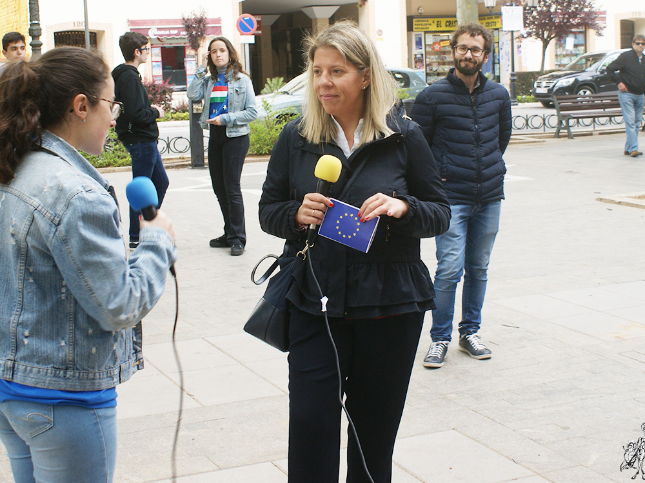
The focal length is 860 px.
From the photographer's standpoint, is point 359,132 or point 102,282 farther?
point 359,132

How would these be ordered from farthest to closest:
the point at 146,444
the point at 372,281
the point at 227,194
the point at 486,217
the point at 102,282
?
the point at 227,194 > the point at 486,217 > the point at 146,444 > the point at 372,281 > the point at 102,282

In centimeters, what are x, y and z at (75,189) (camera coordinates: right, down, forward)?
(-56, -12, 193)

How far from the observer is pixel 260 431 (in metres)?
3.98

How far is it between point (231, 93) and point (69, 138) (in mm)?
6049

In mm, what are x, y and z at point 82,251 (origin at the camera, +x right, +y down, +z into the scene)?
(-536, 22, 1907)

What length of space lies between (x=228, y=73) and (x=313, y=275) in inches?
226

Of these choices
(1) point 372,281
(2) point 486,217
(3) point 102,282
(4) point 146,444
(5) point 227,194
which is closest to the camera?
(3) point 102,282

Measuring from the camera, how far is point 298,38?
1635 inches

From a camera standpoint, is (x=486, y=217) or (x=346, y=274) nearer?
(x=346, y=274)

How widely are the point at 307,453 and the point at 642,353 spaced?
301 cm

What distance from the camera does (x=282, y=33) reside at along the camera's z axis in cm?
4274

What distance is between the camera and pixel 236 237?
7.99 metres

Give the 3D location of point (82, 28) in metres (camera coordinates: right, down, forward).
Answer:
(-9.05, -8.08, 32.25)

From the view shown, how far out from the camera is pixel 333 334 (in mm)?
2733

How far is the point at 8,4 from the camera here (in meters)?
35.4

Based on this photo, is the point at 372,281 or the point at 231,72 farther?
the point at 231,72

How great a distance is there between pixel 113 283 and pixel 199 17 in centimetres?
3317

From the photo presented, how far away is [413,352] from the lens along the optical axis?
9.29 feet

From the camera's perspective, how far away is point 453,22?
39385 mm

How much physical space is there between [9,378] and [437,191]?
1542 mm

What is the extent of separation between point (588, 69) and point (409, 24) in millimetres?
13093

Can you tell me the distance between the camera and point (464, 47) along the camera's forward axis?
4.80 meters
